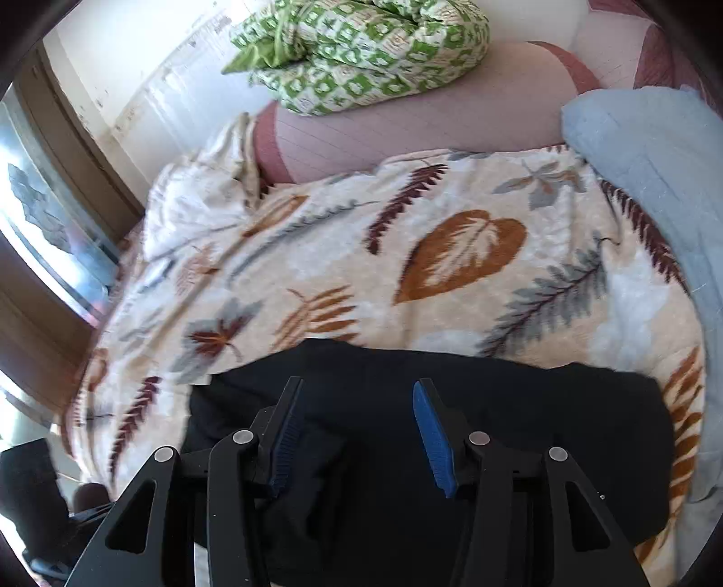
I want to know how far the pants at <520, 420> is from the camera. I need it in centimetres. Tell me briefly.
The depth of the pants at <520, 420> is 13.5 cm.
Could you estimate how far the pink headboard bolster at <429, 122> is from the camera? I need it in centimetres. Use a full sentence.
Along the camera's viewing axis, the pink headboard bolster at <429, 122> is 41.1 cm out.
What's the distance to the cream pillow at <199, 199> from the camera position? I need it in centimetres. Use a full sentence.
The camera is separated from the cream pillow at <199, 199> by 52.1 cm.
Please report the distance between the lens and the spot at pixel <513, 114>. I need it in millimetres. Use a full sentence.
The distance from the camera to the spot at pixel <513, 114> is 345 mm.
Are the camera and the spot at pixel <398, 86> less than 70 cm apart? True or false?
True
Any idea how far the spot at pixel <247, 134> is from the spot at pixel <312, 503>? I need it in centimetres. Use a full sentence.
The direct distance between the spot at pixel <247, 134> and the spot at pixel <312, 503> works out to 73.4 cm.
